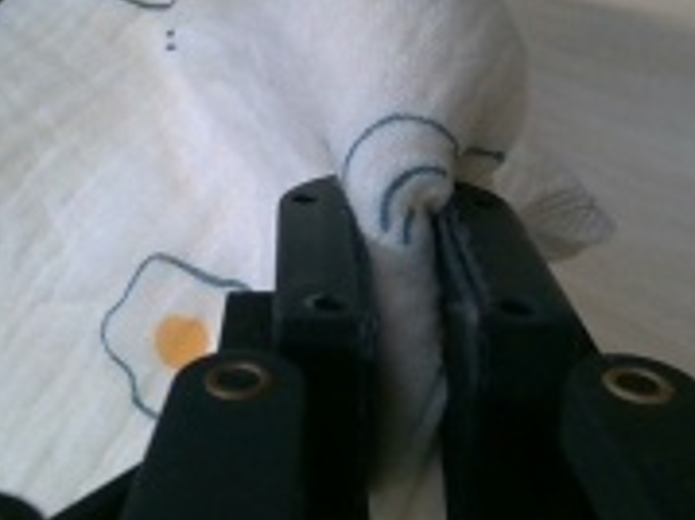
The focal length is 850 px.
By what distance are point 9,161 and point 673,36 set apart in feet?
0.515

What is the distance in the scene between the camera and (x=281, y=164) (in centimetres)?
12.4

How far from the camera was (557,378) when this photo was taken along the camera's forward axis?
0.076 meters

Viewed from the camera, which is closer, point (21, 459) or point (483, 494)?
point (483, 494)

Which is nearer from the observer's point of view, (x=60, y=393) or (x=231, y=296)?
(x=231, y=296)

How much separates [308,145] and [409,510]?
51 mm

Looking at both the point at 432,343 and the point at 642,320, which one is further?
the point at 642,320

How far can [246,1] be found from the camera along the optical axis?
0.134 meters

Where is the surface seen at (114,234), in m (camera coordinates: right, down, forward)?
(-0.040, -0.004, 0.143)

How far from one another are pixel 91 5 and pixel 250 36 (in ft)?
0.162

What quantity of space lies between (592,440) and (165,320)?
0.256 ft

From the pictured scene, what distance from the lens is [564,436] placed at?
0.071 metres

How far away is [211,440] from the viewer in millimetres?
63

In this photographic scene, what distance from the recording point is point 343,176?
0.100m

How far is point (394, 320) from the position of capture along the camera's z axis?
0.091 metres

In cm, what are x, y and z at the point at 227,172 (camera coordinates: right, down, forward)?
(-1.9, -1.4, 13.3)

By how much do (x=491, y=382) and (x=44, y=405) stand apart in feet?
0.291

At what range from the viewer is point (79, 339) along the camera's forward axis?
13.9 cm

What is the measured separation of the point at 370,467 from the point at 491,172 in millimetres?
47

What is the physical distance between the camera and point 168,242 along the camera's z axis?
0.135m

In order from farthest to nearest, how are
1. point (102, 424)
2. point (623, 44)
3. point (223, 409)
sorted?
point (623, 44) → point (102, 424) → point (223, 409)

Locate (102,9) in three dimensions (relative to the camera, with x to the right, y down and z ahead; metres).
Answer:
(-0.049, -0.050, 0.163)

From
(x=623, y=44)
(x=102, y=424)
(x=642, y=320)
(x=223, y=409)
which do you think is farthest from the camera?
(x=623, y=44)
